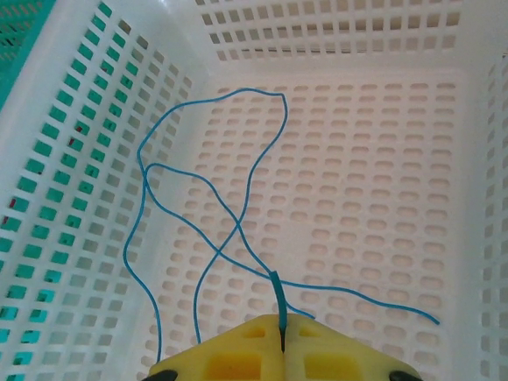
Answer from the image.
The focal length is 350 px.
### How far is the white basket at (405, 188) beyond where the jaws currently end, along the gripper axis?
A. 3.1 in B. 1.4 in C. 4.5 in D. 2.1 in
C. 4.5 in

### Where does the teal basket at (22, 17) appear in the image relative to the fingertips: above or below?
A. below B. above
B. above

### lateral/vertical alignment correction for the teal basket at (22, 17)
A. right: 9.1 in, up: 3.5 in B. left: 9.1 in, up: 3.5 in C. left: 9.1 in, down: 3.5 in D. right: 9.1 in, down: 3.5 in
B. left: 9.1 in, up: 3.5 in

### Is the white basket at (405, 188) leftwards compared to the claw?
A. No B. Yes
A. No

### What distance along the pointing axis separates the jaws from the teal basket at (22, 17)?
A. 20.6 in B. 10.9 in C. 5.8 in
B. 10.9 in

